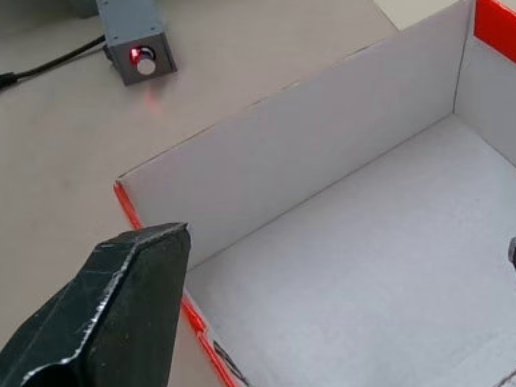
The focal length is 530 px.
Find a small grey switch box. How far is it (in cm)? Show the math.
Location: (136, 40)
Edges: (106, 44), (163, 26)
Size in the image = √((163 - 106)² + (44 - 26)²) = 60 px
Real size ≈ 3.8 cm
Distance from the camera = focal length × real size / size in the image = 530 × 3.8 / 60 = 33.6 cm
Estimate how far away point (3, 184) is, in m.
0.317
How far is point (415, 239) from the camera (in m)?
0.280
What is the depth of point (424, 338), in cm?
24.9
